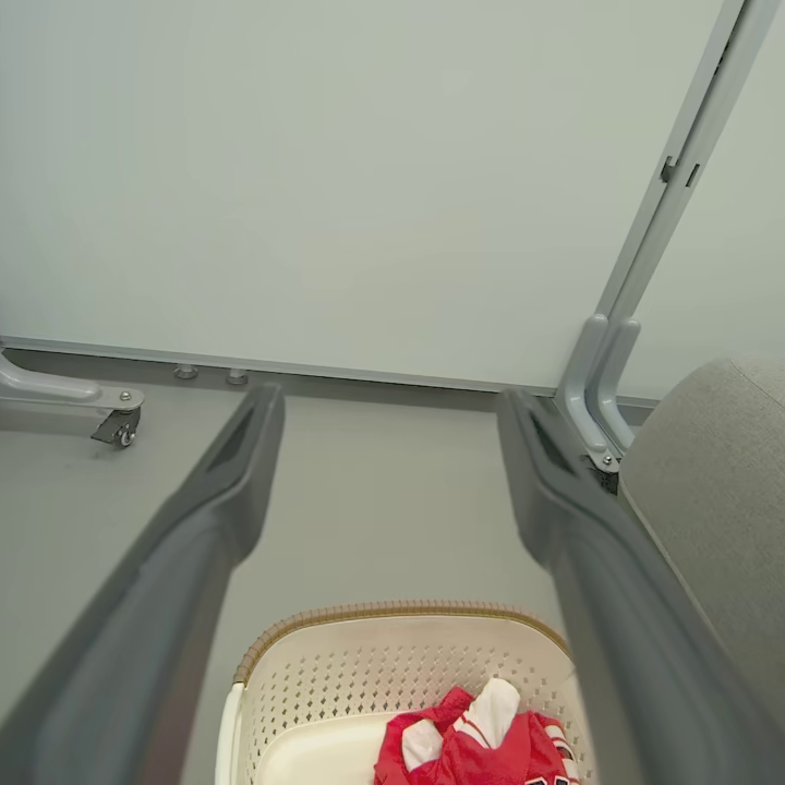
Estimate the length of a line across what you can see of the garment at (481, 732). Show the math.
Actual size ~ 16.4 cm
Edge pixels: (386, 732), (563, 732)
Size in pixels = 563 - 386 = 177 px
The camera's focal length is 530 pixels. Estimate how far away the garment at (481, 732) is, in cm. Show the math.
Distance = focal length * actual size / size in pixels = 530 * 16.4 / 177 = 49.1 cm
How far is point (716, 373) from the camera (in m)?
0.62
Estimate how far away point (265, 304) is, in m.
0.83
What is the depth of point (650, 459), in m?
0.67
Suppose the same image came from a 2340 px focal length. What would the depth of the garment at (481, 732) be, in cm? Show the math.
Distance = focal length * actual size / size in pixels = 2340 * 16.4 / 177 = 216.8 cm
